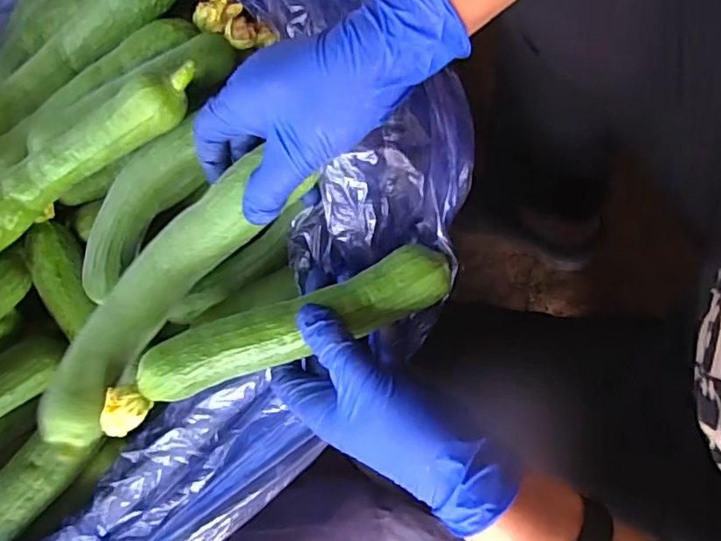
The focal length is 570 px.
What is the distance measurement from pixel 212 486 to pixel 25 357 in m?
0.16

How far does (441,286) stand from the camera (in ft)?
1.16

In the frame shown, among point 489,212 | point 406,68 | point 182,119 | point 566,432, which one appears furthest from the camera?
point 489,212

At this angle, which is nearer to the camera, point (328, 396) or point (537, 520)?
point (537, 520)

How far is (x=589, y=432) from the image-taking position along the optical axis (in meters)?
0.42

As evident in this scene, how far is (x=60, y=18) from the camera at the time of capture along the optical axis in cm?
44.5

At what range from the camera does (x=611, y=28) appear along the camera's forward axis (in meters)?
0.40

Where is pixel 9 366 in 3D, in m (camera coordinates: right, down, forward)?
(-0.247, 0.068, 0.382)

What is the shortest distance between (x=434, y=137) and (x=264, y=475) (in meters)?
0.25

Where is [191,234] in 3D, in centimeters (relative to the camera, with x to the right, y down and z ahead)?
(-10.5, -2.2, 34.5)

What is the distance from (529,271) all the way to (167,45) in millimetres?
530

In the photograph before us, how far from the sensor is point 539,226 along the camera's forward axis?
0.69 metres

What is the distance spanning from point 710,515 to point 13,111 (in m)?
0.56

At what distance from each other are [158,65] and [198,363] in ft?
0.71

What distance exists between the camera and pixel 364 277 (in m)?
0.35

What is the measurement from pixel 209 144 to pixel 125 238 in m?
0.10

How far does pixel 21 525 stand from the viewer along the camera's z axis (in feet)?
1.26

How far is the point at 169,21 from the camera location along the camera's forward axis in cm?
42.0

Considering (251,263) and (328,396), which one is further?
(251,263)

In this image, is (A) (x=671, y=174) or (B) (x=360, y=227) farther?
(A) (x=671, y=174)

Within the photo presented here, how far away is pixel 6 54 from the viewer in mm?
446

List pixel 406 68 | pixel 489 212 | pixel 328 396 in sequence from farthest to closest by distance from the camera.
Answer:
pixel 489 212, pixel 328 396, pixel 406 68

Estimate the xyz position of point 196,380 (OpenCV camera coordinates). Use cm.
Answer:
(-9.7, 6.5, 32.7)
